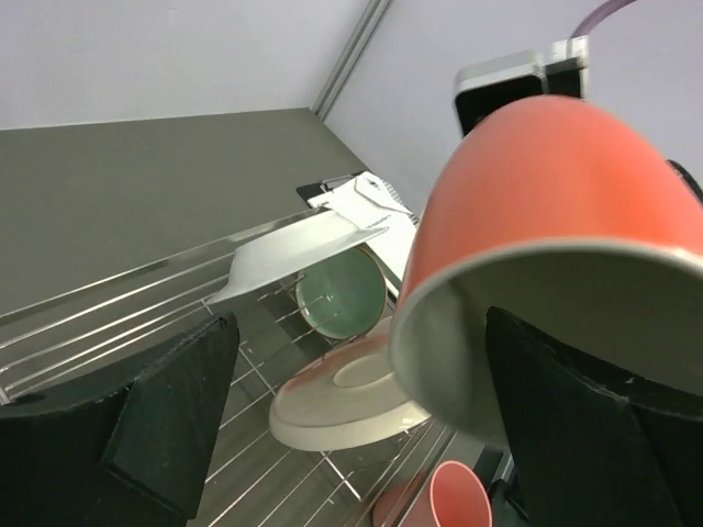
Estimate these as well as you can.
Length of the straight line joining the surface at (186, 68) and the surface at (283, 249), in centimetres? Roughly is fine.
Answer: Roughly 43 centimetres.
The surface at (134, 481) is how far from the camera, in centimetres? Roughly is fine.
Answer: 8 centimetres, roughly.
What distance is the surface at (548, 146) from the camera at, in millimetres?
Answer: The depth is 104 millimetres.
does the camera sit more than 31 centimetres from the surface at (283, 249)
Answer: Yes
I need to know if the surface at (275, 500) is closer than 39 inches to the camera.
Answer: Yes
